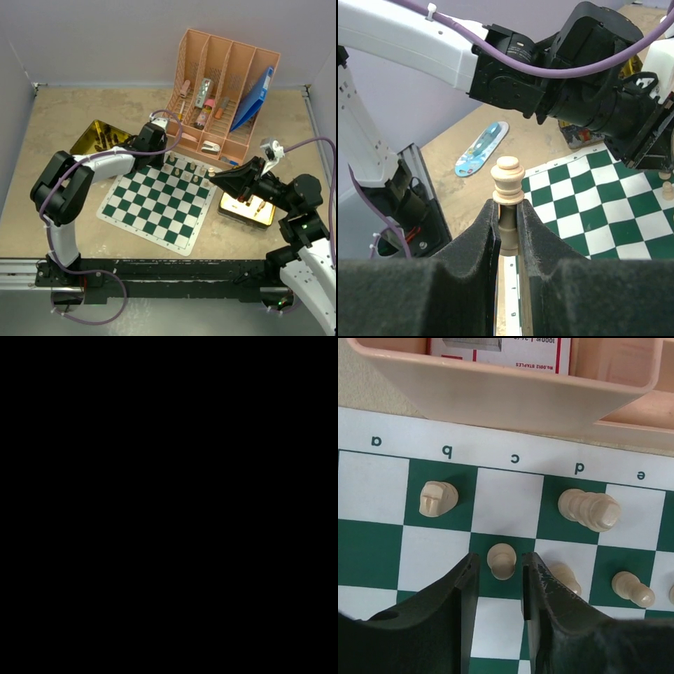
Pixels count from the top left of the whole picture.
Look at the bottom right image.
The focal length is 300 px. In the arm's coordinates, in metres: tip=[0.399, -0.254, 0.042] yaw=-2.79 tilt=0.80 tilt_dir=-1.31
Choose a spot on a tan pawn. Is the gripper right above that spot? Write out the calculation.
Tan pawn: pixel (503, 561)
Going straight down, the gripper lands at: (503, 554)
Offset right in the image ≈ 0.000 m
Offset up in the image ≈ -0.004 m
Image right, in the arm's axes = (cos(yaw), sin(yaw)) = (cos(-2.79), sin(-2.79)) = (-0.939, -0.344)
Image up, in the arm's axes = (-sin(yaw), cos(yaw)) = (0.344, -0.939)
Move = offset right × image right + offset up × image up = 0.000 × (-0.939, -0.344) + (-0.004) × (0.344, -0.939) = (-0.001, 0.004) m
New position = tip + move = (0.399, -0.254) + (-0.001, 0.004) = (0.398, -0.250) m
Length of the move = √((-0.001)² + 0.004²) = 0.004 m
Lined up (within 0.02 m)? 0.004 < 0.02, so yes
